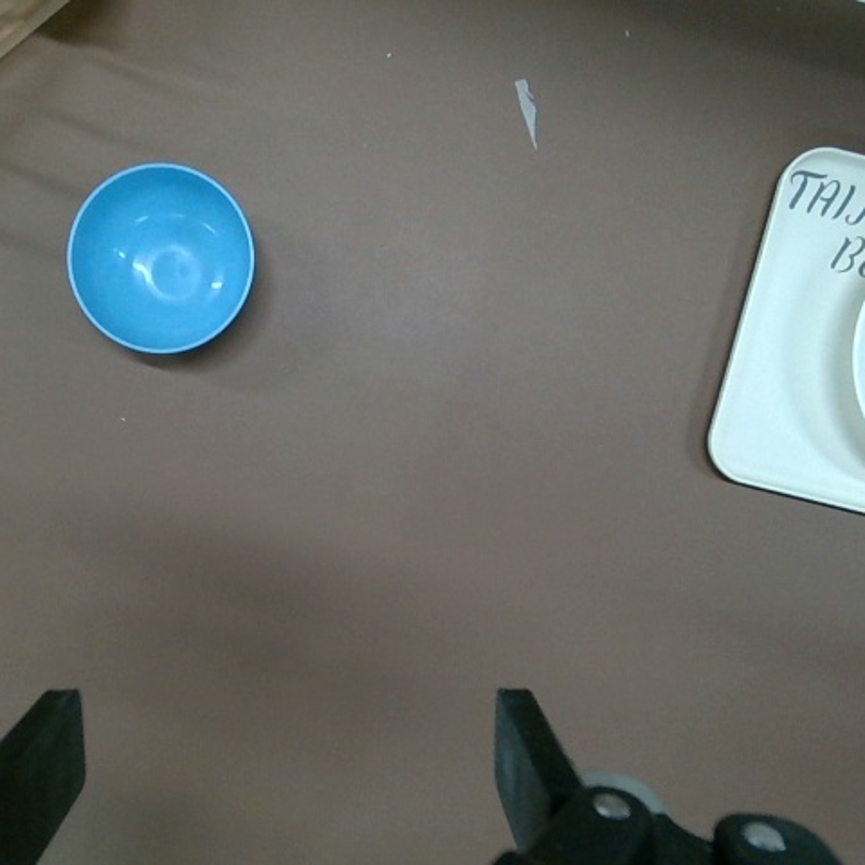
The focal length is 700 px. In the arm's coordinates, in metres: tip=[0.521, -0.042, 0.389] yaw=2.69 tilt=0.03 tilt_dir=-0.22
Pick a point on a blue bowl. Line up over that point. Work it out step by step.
Blue bowl: pixel (159, 256)
Going straight down, the gripper lands at: (336, 471)
Offset right in the picture ≈ -0.133 m
Offset up in the picture ≈ 0.170 m
Picture right, in the arm's axes = (cos(yaw), sin(yaw)) = (cos(2.69), sin(2.69)) = (-0.900, 0.436)
Picture up, in the arm's axes = (-sin(yaw), cos(yaw)) = (-0.436, -0.900)
Move = offset right * picture right + offset up * picture up = -0.133 * (-0.900, 0.436) + 0.170 * (-0.436, -0.900) = (0.046, -0.211) m
New position = tip + move = (0.521, -0.042) + (0.046, -0.211) = (0.567, -0.253) m
Length of the move = sqrt(0.046^2 + (-0.211)^2) = 0.216 m
Lined up before moving (within 0.02 m)? 0.216 >= 0.02, so no
